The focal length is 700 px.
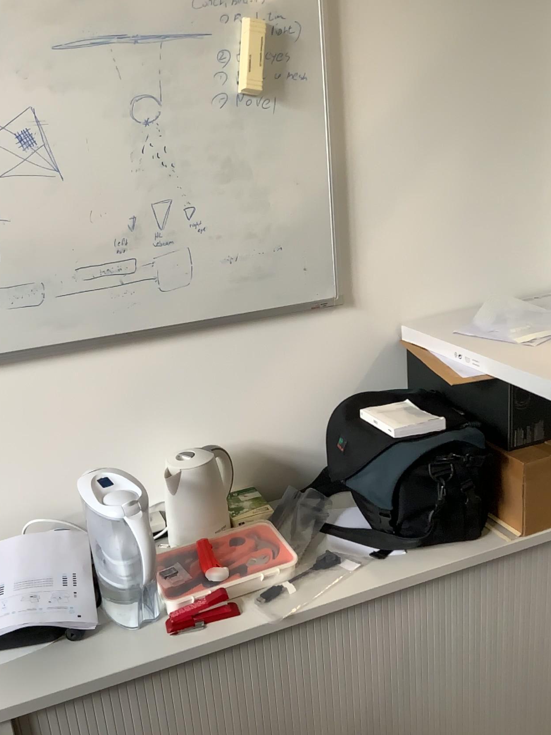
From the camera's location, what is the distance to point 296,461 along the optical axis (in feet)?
5.78

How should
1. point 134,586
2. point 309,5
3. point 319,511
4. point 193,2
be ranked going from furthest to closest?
point 319,511
point 309,5
point 193,2
point 134,586

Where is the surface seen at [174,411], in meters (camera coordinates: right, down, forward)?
(-0.23, 0.10, 1.61)

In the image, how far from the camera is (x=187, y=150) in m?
1.45

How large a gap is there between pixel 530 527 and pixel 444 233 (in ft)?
2.42

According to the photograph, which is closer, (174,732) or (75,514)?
(174,732)

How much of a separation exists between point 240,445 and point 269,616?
1.57ft

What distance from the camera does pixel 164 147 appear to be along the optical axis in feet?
4.68

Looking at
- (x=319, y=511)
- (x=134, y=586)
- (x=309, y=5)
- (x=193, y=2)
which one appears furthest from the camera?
(x=319, y=511)

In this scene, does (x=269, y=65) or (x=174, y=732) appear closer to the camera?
(x=174, y=732)

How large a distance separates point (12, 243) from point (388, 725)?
1265mm

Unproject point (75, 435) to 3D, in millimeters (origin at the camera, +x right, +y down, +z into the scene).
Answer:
(-432, 145, 1524)

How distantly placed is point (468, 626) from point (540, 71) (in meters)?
1.35

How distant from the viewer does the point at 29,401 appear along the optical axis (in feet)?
4.82

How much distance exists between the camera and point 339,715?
145 cm

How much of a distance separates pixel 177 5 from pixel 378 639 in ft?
4.36

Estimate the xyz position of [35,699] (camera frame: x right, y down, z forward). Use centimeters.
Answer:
(-39, 54, 116)

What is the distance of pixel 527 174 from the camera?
181 centimetres

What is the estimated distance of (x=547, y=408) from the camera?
1512 mm

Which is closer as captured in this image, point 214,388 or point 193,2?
point 193,2

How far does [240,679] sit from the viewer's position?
134cm

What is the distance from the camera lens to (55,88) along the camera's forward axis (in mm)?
1325

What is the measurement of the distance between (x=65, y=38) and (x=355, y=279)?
0.80 m
